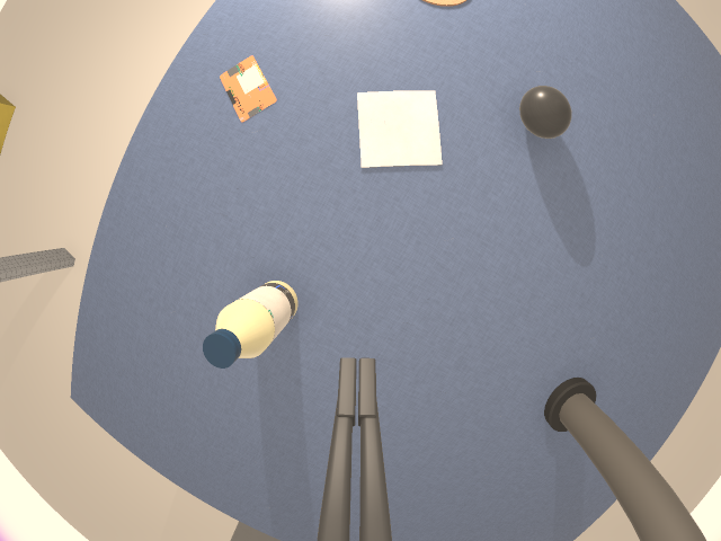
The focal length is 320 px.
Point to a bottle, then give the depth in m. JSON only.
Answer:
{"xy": [250, 324], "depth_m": 0.266}

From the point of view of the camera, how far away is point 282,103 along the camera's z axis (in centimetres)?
35.9

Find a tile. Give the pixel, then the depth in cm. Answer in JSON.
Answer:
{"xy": [399, 129], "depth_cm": 35.6}

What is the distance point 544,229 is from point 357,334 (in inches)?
10.89

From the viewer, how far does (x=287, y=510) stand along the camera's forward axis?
45.6 cm

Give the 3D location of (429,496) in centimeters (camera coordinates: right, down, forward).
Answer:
(11.5, 37.5, 43.7)

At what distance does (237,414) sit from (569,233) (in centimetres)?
53.6

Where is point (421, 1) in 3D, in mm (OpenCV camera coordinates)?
(84, -366, 328)

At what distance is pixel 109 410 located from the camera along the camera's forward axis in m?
0.449

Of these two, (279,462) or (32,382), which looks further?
(32,382)

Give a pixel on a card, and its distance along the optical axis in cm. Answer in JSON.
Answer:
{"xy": [248, 88], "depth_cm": 35.7}

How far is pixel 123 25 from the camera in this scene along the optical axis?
3.336ft

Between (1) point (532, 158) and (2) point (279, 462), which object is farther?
(2) point (279, 462)

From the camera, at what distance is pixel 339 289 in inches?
15.39

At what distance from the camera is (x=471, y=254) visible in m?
0.377

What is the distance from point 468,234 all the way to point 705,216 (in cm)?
51.0

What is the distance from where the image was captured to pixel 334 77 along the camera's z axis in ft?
1.154

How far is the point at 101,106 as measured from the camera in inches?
42.92

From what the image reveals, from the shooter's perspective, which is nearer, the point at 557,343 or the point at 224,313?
the point at 224,313

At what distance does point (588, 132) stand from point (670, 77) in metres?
0.288

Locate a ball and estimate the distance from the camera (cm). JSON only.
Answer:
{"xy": [545, 112], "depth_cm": 28.9}
